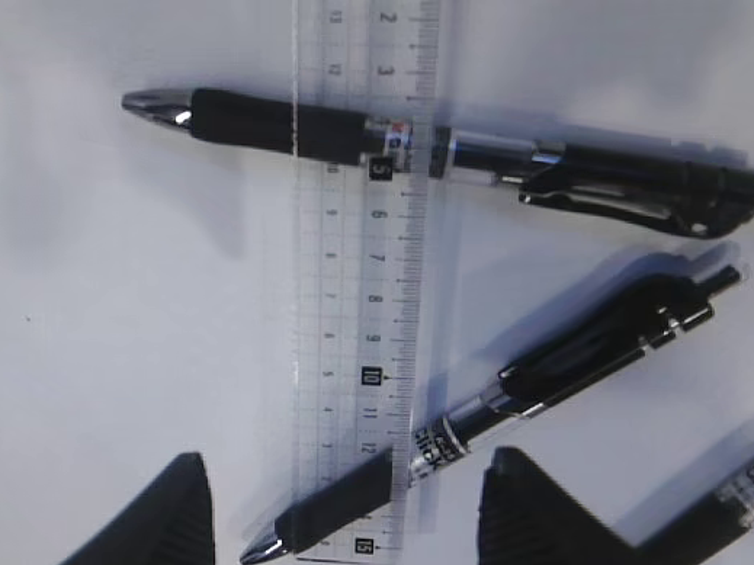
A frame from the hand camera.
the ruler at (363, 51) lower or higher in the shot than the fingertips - Higher.
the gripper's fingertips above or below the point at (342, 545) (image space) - Above.
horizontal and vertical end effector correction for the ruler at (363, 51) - 0.006 m right, then 0.062 m up.
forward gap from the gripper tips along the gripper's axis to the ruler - 0.068 m.
